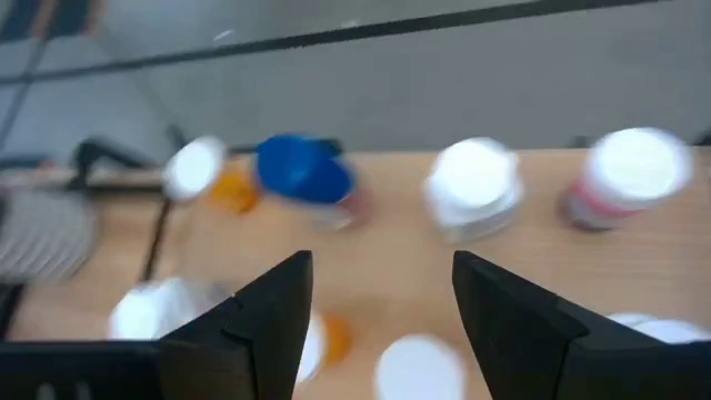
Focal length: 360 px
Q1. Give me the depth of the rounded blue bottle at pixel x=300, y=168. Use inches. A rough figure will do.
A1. 9

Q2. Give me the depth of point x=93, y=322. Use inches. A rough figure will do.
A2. 21

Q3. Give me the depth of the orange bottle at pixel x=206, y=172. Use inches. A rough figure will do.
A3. 11

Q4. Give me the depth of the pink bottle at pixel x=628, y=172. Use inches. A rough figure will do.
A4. 7

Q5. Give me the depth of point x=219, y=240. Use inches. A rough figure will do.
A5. 13

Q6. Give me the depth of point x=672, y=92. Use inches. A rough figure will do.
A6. 47

